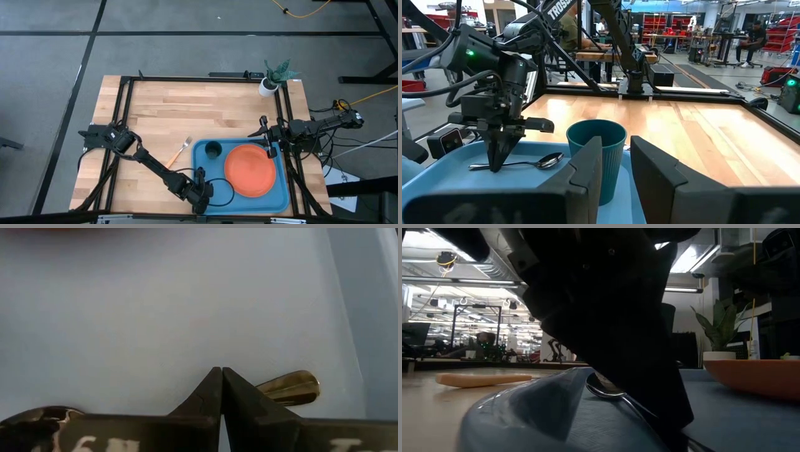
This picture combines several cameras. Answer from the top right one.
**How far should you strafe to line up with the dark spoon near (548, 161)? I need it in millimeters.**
Left by 106 millimeters

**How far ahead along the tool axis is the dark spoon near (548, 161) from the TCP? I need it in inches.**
8.6 inches

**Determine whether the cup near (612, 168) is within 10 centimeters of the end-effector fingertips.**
Nope

